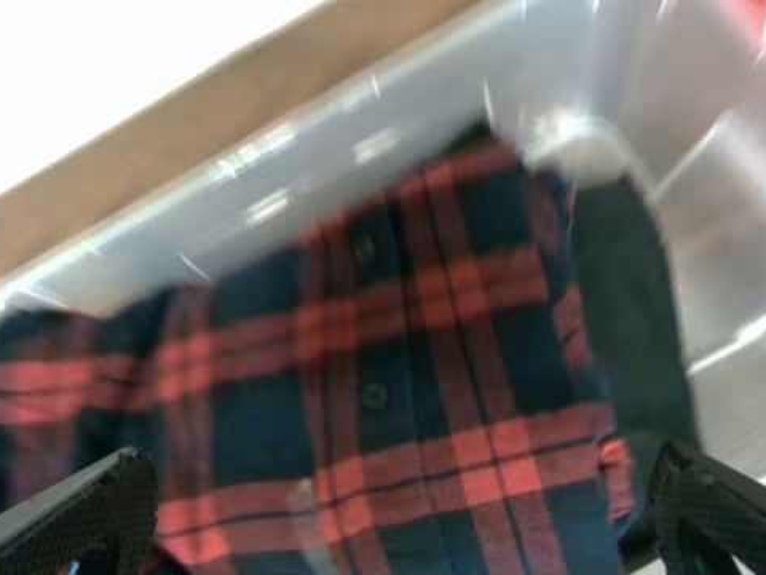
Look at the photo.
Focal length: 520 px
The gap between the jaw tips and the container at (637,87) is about 11.1 in.
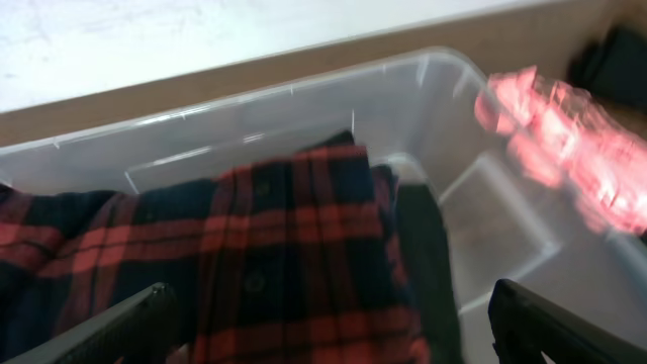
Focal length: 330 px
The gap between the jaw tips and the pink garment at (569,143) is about 15.4 in.
